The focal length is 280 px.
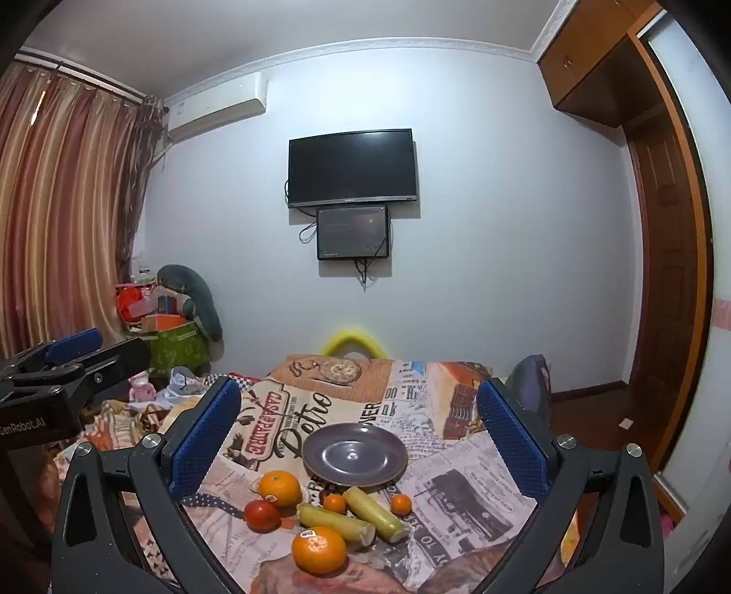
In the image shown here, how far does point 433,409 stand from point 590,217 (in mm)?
1732

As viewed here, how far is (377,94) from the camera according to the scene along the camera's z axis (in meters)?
1.422

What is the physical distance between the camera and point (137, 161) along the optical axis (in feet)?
4.864

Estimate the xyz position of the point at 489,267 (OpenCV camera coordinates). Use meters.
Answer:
(0.752, -0.204, 1.480)

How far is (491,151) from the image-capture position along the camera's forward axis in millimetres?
1379

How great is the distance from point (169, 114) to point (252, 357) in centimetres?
202.9

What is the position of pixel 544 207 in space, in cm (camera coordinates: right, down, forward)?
(114.2, -58.0, 137.7)

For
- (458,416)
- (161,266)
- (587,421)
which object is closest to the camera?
(458,416)

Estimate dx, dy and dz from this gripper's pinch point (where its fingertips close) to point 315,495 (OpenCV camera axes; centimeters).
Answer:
(-6.7, 27.6, 24.8)

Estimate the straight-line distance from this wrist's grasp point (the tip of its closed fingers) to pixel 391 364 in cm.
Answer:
78.3

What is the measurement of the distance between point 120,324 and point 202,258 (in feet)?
2.425

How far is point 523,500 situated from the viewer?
1.035 ft

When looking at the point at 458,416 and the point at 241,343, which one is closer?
the point at 458,416

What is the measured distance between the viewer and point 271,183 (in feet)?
5.225

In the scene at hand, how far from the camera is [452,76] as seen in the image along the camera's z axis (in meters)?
1.328

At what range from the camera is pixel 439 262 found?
1.518 m

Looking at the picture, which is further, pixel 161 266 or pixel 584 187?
pixel 161 266

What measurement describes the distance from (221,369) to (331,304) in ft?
3.127

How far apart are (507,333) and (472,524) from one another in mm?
1429

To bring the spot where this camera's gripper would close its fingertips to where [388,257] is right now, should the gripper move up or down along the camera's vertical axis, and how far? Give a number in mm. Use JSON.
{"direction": "up", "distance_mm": 292}

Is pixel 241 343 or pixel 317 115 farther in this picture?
pixel 241 343

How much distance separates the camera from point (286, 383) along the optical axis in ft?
2.516

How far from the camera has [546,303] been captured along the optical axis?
145.2 cm

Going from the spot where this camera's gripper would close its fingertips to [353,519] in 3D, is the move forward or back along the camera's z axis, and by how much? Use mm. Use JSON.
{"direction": "forward", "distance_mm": 162}

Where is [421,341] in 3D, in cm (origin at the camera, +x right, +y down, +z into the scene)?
(36.9, 22.0, 159.3)

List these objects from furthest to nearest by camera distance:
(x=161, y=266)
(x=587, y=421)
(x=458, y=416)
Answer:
1. (x=161, y=266)
2. (x=587, y=421)
3. (x=458, y=416)

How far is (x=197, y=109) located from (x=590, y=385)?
3497 mm
